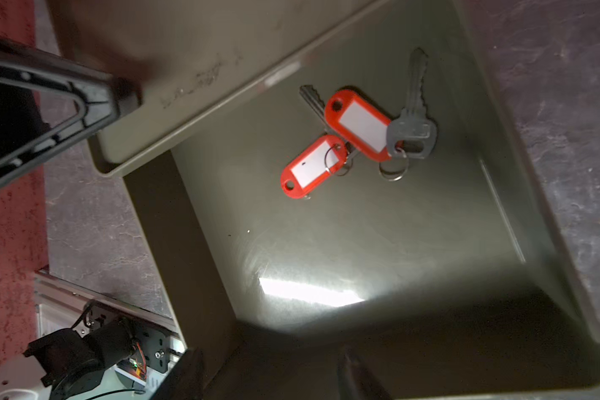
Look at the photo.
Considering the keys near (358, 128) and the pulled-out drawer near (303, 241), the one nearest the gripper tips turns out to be the pulled-out drawer.
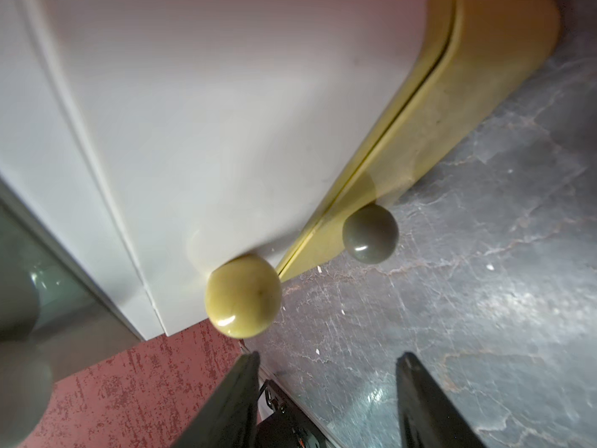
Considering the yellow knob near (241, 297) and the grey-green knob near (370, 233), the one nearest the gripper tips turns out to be the yellow knob.
